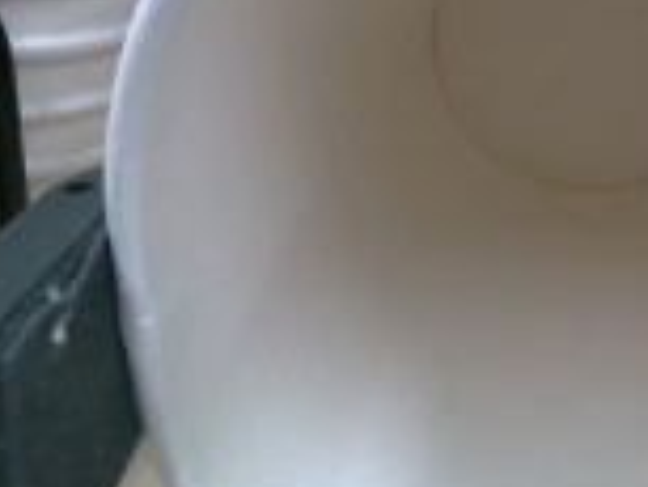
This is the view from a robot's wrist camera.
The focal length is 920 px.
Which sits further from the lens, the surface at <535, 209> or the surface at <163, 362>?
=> surface at <535, 209>
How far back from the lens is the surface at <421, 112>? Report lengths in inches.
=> 5.4
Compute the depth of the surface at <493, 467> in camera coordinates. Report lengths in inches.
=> 4.1
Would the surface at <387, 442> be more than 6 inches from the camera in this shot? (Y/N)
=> N
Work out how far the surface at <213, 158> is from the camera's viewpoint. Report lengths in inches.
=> 3.5
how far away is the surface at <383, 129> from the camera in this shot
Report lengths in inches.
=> 5.0
